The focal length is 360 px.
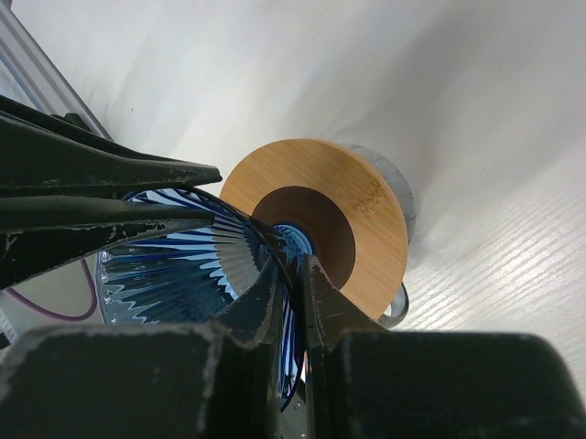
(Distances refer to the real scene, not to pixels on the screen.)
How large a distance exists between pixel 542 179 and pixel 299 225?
168 millimetres

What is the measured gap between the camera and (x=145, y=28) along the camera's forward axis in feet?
1.179

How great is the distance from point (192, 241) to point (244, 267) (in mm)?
35

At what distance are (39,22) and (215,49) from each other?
272 millimetres

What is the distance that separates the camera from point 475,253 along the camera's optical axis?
0.869 ft

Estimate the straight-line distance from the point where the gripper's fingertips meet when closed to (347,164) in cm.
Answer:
6.6

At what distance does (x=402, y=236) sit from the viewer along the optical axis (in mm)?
183

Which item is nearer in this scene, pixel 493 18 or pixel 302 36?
pixel 493 18

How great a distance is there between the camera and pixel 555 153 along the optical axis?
0.229 m

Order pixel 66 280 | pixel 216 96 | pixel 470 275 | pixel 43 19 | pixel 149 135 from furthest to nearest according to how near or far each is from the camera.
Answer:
pixel 66 280, pixel 43 19, pixel 149 135, pixel 216 96, pixel 470 275

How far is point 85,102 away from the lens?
42.5 cm

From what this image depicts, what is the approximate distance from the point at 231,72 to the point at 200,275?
0.700ft

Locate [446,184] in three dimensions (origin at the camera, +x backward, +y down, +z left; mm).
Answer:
(-263, -28, -110)

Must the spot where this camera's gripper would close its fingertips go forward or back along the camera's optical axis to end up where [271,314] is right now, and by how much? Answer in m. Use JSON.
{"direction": "back", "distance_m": 0.064}

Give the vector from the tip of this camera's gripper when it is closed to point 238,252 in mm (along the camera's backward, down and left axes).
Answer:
(-45, 0, 31)

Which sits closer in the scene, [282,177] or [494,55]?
[282,177]

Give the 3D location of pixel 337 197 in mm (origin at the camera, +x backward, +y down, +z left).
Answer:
(-193, -13, -22)

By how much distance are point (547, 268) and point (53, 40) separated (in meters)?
0.560

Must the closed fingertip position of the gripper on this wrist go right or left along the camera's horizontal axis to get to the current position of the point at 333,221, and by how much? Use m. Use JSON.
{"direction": "right", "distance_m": 0.021}

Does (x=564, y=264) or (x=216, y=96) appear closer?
(x=564, y=264)

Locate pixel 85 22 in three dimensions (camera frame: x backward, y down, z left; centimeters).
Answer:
(-39.5, -22.3, 23.6)

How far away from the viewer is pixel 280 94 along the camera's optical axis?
308mm

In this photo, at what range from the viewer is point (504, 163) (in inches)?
9.57

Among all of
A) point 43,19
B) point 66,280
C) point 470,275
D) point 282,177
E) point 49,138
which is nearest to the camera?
point 49,138

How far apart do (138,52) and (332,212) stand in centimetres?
30.8

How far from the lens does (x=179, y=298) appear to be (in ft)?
0.598

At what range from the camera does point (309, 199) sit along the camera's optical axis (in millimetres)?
199
